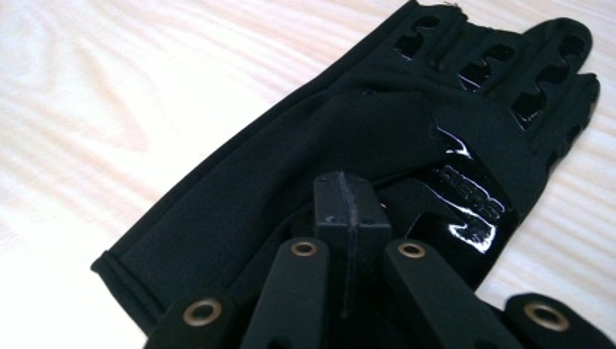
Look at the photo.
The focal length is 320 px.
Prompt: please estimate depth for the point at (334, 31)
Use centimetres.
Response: The point at (334, 31) sits about 16.6 cm away.

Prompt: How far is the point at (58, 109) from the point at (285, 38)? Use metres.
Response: My estimate is 0.110 m.

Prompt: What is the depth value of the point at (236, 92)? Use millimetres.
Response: Around 148 mm.

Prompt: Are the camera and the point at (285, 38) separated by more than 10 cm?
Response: Yes

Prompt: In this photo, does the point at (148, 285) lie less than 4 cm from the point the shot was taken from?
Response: No

